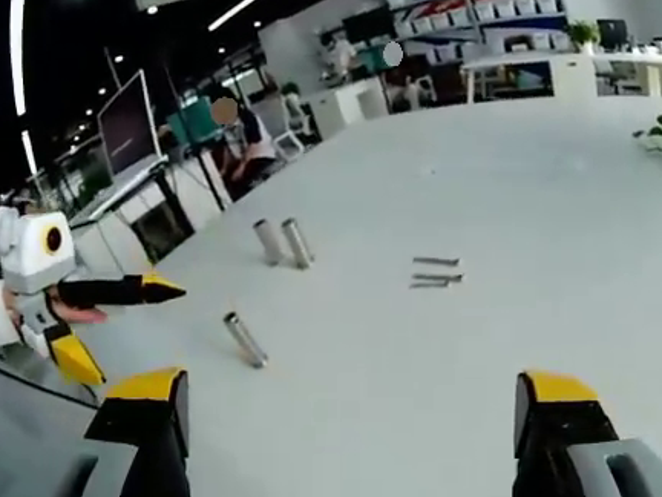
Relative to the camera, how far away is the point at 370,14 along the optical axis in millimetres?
3233

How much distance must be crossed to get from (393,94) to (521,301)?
13.680 feet

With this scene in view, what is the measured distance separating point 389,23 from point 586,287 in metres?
4.110

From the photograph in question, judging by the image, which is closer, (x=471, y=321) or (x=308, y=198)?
(x=471, y=321)

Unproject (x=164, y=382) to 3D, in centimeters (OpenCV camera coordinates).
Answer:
(-5.7, 4.7, 9.5)

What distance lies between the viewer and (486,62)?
8.173 feet

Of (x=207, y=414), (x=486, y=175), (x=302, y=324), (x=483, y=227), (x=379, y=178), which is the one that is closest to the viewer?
(x=207, y=414)

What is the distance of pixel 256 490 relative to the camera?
0.183 metres

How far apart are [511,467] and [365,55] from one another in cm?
438.6

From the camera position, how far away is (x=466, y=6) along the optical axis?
372.2 centimetres

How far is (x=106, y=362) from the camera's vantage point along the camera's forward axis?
36.7 centimetres

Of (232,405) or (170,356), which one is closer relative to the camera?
(232,405)

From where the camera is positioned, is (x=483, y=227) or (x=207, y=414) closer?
(x=207, y=414)

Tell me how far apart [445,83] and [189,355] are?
16.178 feet

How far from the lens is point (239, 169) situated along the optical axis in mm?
2378

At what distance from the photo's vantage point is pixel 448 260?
33.7 centimetres

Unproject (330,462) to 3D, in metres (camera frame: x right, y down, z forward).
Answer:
(-0.001, 0.149, 0.191)

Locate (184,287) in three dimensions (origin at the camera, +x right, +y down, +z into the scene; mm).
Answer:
(-234, 64, 484)

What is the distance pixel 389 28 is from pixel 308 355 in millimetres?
4129

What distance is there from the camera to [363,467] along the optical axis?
18.1cm

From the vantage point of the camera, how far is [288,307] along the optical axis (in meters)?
0.360

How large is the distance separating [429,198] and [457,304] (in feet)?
0.763

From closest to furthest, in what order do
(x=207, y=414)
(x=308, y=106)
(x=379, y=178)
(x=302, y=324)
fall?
1. (x=207, y=414)
2. (x=302, y=324)
3. (x=379, y=178)
4. (x=308, y=106)
